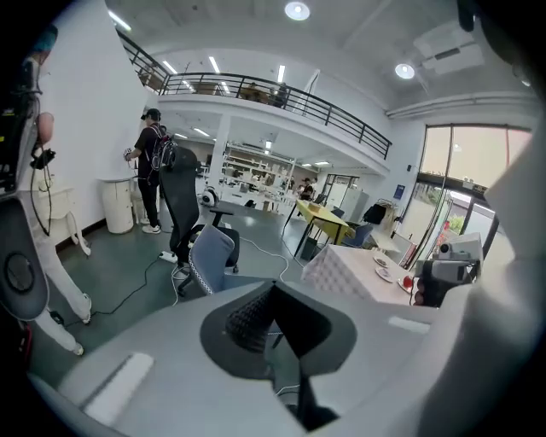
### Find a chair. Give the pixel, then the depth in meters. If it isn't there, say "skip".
(x=212, y=255), 0.53 m

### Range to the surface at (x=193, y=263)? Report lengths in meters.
About 0.36 m.

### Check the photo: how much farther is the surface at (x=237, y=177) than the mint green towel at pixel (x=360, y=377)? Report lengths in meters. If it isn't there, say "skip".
skip

